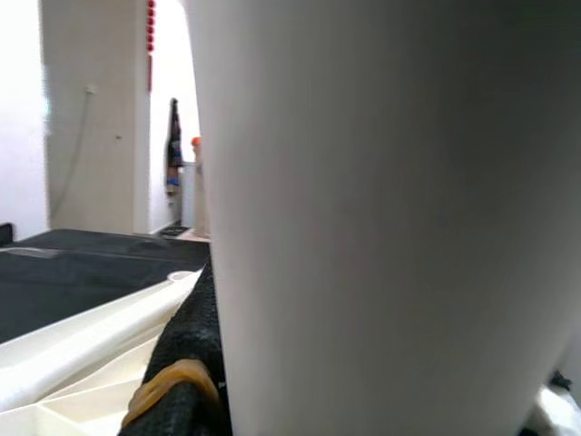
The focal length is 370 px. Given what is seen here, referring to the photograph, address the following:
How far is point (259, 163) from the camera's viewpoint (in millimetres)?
52

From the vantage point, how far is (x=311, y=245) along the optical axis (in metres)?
0.053

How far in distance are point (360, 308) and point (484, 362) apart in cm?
2.4

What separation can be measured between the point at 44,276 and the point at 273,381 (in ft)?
2.985

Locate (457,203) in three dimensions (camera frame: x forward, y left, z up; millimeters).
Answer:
(48, -22, 1)

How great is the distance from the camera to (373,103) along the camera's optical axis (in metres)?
0.046

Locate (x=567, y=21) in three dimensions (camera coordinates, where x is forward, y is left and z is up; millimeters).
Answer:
(42, -32, 22)

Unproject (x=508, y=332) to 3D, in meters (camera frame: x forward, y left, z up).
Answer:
(0.057, -0.034, -0.019)

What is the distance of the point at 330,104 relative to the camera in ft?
0.154

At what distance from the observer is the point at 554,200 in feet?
0.162

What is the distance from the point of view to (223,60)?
0.052m

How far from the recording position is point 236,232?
58 mm

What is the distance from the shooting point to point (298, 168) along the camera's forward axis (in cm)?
5.0

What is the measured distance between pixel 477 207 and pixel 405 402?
0.035 metres

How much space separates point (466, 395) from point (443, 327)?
16 mm

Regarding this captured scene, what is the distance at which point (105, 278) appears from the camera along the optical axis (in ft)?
2.661
